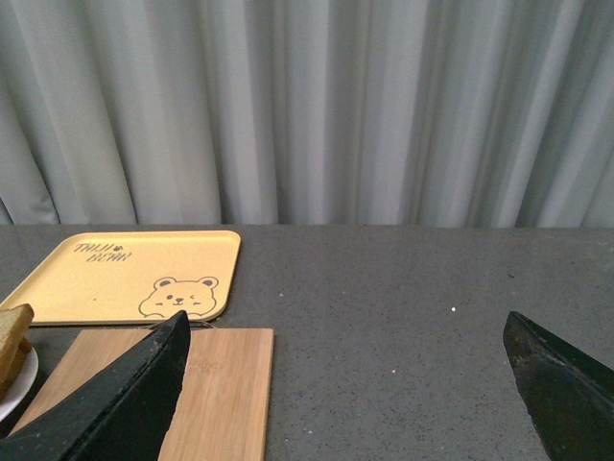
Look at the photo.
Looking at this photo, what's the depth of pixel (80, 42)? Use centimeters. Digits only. 57.2
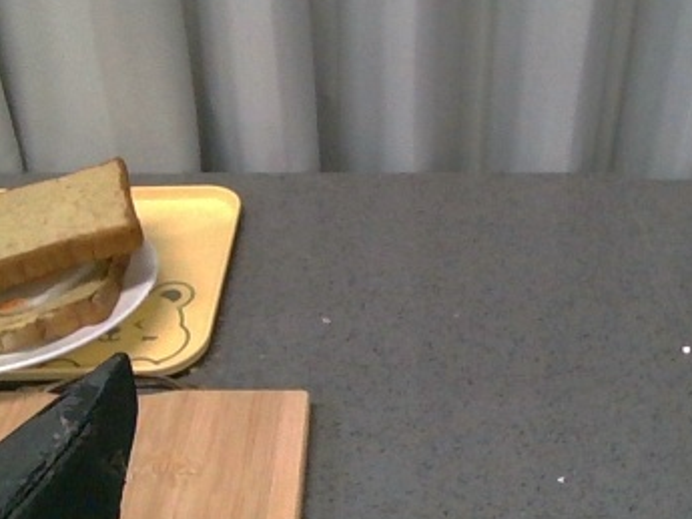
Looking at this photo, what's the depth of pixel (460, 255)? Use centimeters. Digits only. 62.3
